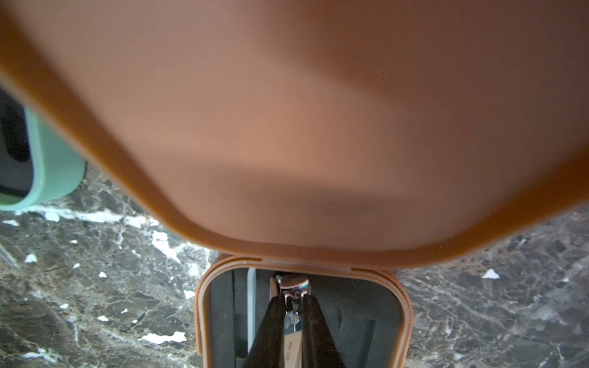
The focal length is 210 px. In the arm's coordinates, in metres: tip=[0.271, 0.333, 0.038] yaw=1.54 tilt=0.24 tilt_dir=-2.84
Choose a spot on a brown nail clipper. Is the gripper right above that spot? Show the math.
Brown nail clipper: at (295, 318)
Going straight down, the gripper lands at: (295, 288)
Error right in the picture ≈ 0.001 m
Error up in the picture ≈ -0.017 m
Picture right, in the arm's axes = (cos(yaw), sin(yaw)) = (cos(1.54), sin(1.54)) = (0.031, 1.000)
Picture up, in the arm's axes = (-sin(yaw), cos(yaw)) = (-1.000, 0.031)
Move = error right × picture right + error up × picture up = 0.001 × (0.031, 1.000) + (-0.017) × (-1.000, 0.031) = (0.017, 0.000) m
Goal = tip + move = (0.271, 0.333) + (0.017, 0.000) = (0.288, 0.333) m
Distance to move = √(0.017² + 0.000²) = 0.017 m
Lined up (within 0.02 m)? 0.017 < 0.02, so yes
